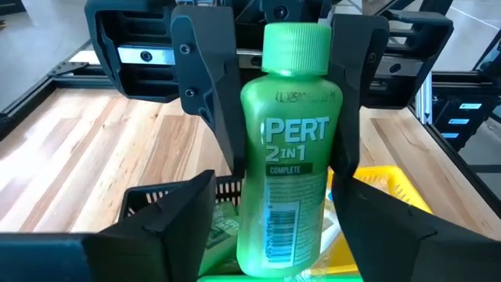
If you want to line up with the black basket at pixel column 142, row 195, is it a left or a right move?
1) left
2) right
1) left
How far back from the lens is the black basket?
1) 28.3 centimetres
2) 43.5 centimetres
1) 28.3 centimetres
Measure the gap from the fingertips to the green PERT bottle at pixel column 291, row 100.
1) 2.8 centimetres
2) 4.3 centimetres
3) 10.3 centimetres
4) 6.7 centimetres
2) 4.3 centimetres
To point directly at the black basket, which way does the arm need to shift in the wrist camera view, upward or downward?
1) up
2) down
2) down
